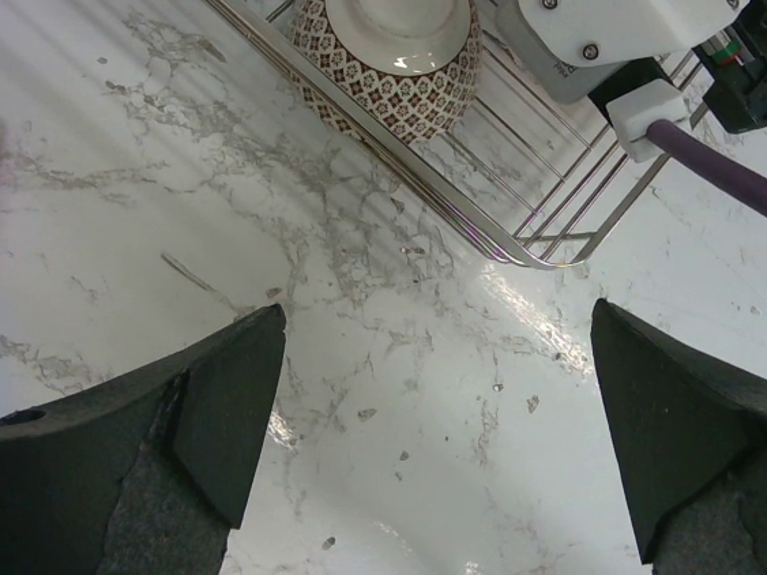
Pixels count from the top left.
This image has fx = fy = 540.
* **the brown patterned bowl at (387, 23) left/right of gripper:** Left.
* **hand lateral shift for the rack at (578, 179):** 95 millimeters right.
* **the brown patterned bowl at (387, 23) forward separation from the jaw tips along the gripper's pointing direction:** 168 millimeters.
